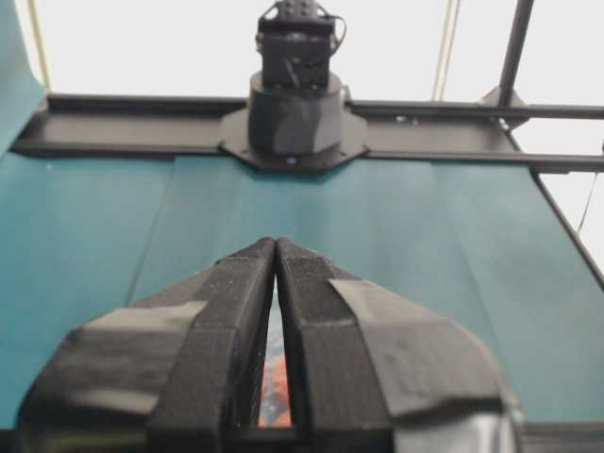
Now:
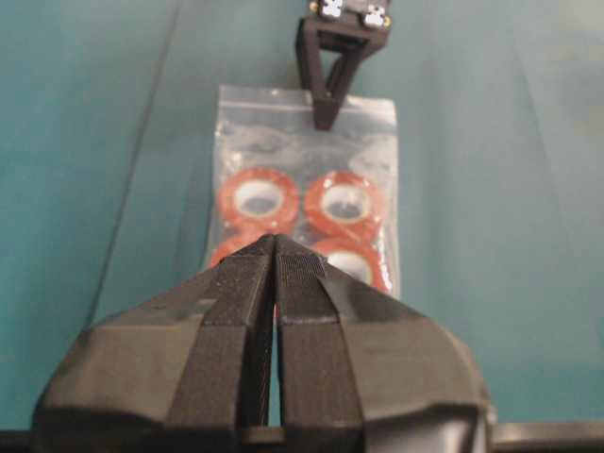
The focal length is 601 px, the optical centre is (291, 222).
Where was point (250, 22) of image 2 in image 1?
[223, 221]
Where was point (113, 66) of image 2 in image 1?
[99, 261]
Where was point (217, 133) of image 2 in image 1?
hidden
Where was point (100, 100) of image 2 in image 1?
[85, 290]
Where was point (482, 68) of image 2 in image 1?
[428, 253]
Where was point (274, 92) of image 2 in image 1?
hidden
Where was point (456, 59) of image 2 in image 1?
[404, 247]
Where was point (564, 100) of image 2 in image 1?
[502, 277]
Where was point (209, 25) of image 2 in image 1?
[186, 225]
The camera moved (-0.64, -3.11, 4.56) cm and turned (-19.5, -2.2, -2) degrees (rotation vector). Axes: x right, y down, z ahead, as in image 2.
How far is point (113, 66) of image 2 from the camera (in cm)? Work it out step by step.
Same point in image 1: (99, 261)
Lens distortion: small
Without the rotation = (99, 261) rotated by (19.5, 2.2, 2) degrees = (120, 46)
Disparity in y = 46 - 66 = -20 px
Pixels from centre = 46 - 222 = -176 px
Depth = (focal length * move down - pixels from centre * move ahead) / disparity = (601 * (-3.11) - (-176) * 4.56) / (-20) = (-1869.11 - (-802.56)) / (-20) = -1066.55 / (-20) = 53.3 cm
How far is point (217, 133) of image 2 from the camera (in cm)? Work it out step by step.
Same point in image 1: hidden, so can't triangulate
Depth by eye ≈ 48.4 cm
